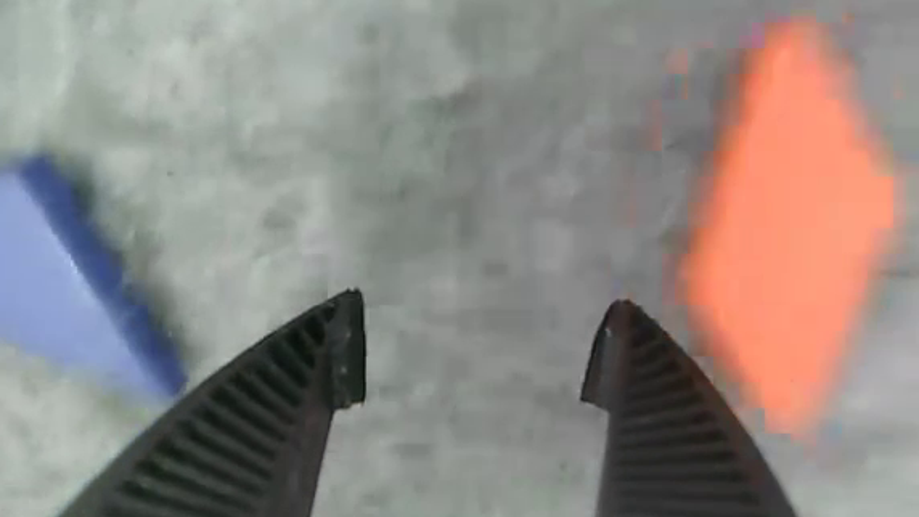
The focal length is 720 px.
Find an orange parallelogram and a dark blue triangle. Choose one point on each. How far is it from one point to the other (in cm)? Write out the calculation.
Orange parallelogram: at (791, 220), depth ≈ 11.9 cm
Dark blue triangle: at (18, 276), depth ≈ 12.0 cm
Offset in the image plane ≈ 12.7 cm
Depth offset = 12.0 - 11.9 = 0.1 cm
Distance = sqrt(offset in the image plane^2 + depth offset^2) = sqrt(12.7^2 + 0.1^2) = 12.7 cm
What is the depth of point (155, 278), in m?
0.130
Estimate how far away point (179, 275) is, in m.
0.130
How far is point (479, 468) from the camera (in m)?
0.144
